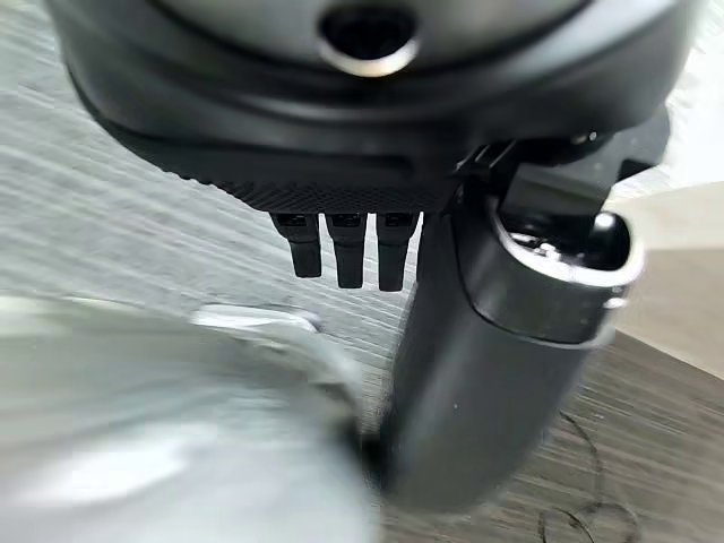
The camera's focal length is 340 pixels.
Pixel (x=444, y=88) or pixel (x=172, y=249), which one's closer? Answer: Pixel (x=444, y=88).
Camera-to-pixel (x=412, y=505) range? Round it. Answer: 10 cm.
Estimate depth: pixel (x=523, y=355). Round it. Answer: 7 cm.
